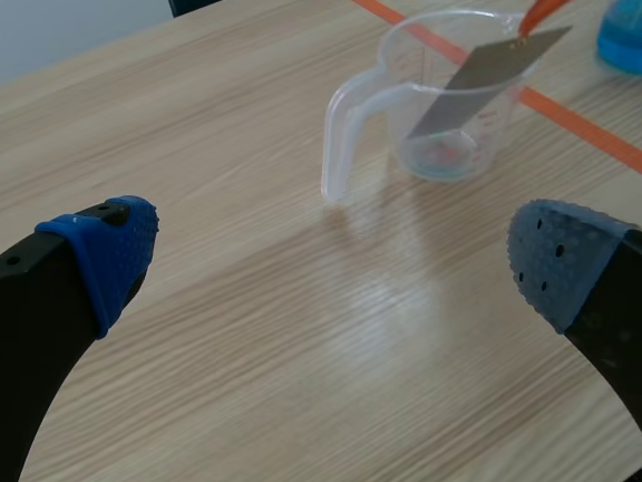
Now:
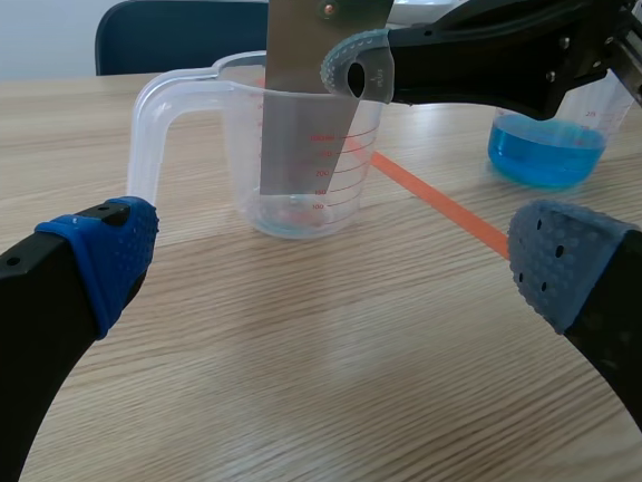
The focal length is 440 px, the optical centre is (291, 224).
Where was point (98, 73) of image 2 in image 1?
[174, 10]
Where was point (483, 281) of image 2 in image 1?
[613, 193]
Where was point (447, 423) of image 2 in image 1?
hidden
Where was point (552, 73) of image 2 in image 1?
out of view
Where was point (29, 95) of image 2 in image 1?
[139, 58]
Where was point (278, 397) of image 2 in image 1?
[490, 311]
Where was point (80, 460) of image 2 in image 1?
[389, 367]
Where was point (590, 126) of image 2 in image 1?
out of view
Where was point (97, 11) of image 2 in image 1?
out of view
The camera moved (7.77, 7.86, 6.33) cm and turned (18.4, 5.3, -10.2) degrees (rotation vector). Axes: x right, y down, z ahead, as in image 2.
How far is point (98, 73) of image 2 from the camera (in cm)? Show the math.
Same point in image 1: (174, 10)
Lens distortion: small
Without the rotation = (174, 10) rotated by (-18.4, -5.3, 10.2) degrees = (169, 143)
Disparity in x = 169 - 98 = 71 px
Pixels from centre = 169 - 291 = -122 px
Depth = (focal length * move right - pixels from centre * move ahead) / disparity = (440 * 7.77 - (-122) * 6.33) / 71 = (3418.8 - (-772.26)) / 71 = 4191.06 / 71 = 59.0 cm
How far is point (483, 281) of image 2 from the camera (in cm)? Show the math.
Same point in image 1: (613, 193)
Lens distortion: small
Without the rotation = (613, 193) rotated by (-18.4, -5.3, 10.2) degrees = (556, 388)
Disparity in y = 388 - 281 = 107 px
Pixels from centre = 388 - 224 = 164 px
Depth = (focal length * move down - pixels from centre * move ahead) / disparity = (440 * 7.86 - 164 * 6.33) / 107 = (3458.4 - 1038.12) / 107 = 2420.28 / 107 = 22.6 cm
